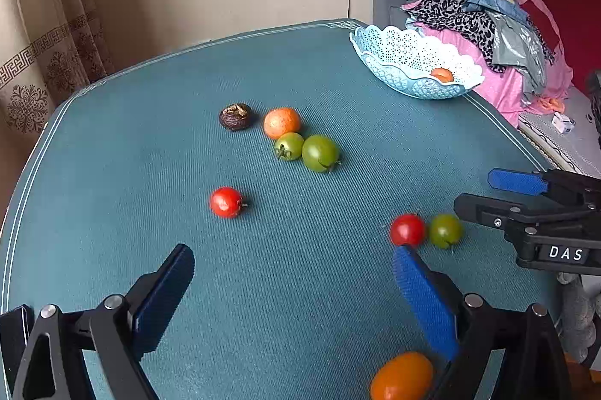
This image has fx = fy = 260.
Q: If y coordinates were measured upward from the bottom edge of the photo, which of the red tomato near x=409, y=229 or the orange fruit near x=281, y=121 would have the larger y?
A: the orange fruit
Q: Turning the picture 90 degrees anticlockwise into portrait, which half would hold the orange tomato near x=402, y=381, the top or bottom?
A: top
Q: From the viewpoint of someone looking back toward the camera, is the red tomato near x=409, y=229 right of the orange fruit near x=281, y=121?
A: no
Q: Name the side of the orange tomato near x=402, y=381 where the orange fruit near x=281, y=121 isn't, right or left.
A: right
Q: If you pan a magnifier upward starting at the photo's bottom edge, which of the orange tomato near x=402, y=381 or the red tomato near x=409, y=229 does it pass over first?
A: the orange tomato
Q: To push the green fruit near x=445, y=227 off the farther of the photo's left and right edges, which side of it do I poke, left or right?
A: right
